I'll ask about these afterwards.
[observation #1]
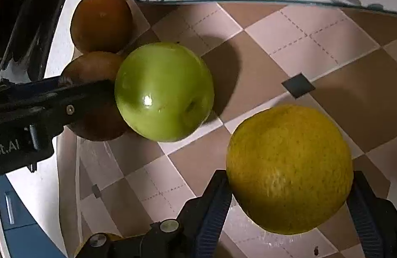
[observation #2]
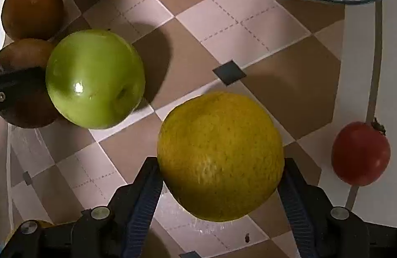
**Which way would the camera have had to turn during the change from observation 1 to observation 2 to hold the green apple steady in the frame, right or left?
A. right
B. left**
B.

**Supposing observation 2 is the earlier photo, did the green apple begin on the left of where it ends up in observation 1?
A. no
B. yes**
B.

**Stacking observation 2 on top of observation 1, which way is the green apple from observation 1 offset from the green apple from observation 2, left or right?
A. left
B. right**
B.

